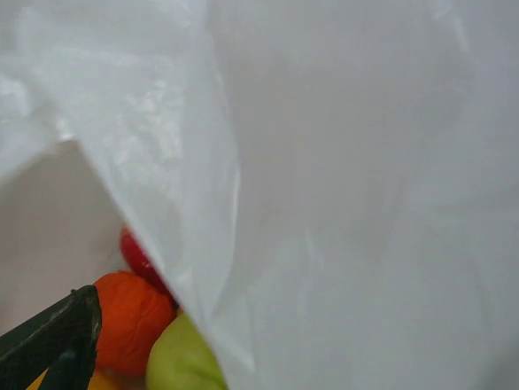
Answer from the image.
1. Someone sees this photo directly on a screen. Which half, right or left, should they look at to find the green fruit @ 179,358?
left
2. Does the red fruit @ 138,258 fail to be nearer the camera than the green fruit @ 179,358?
yes
